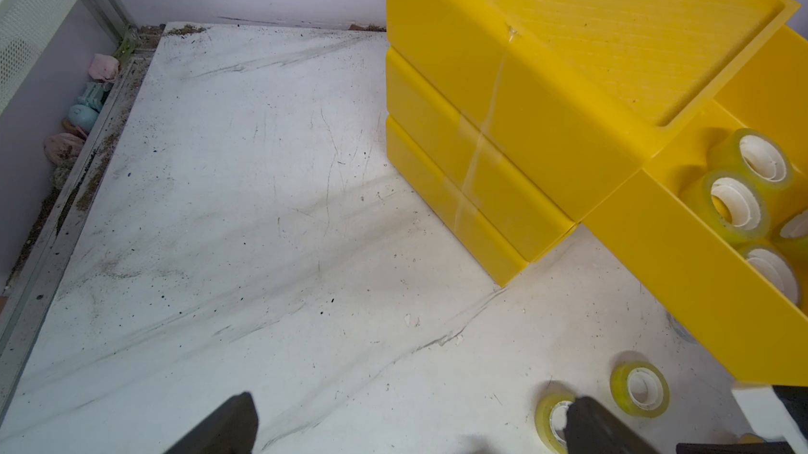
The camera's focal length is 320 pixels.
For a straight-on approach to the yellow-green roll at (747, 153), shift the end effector 24.6 cm right and 2.8 cm up.
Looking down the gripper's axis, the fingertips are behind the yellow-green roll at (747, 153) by 17.6 cm.
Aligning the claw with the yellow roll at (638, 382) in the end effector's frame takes 22.5 cm right and 18.5 cm down.
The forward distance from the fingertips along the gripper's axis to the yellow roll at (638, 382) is 16.3 cm.
